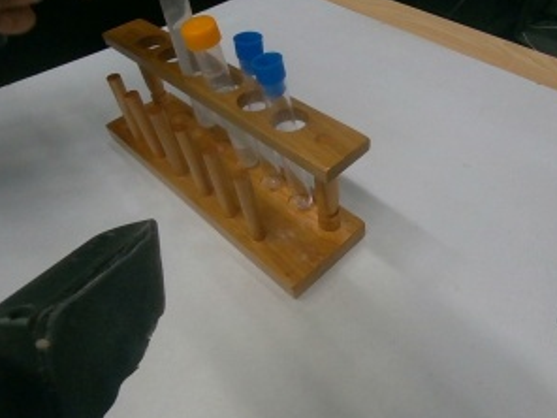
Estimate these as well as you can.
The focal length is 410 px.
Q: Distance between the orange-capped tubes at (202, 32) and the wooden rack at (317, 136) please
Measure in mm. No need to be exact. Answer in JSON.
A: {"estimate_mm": 87}
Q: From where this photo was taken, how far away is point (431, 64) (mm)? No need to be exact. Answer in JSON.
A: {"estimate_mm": 412}
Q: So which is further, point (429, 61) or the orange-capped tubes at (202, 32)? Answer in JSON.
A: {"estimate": "point (429, 61)"}
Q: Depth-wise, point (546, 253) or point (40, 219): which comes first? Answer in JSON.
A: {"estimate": "point (546, 253)"}
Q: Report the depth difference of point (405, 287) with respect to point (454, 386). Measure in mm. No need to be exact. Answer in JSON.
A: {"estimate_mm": 43}
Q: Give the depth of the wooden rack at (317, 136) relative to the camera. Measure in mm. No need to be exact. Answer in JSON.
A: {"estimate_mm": 221}
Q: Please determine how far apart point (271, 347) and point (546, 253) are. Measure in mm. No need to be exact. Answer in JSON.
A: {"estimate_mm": 186}
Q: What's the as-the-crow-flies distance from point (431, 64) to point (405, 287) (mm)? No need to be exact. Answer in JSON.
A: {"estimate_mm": 270}
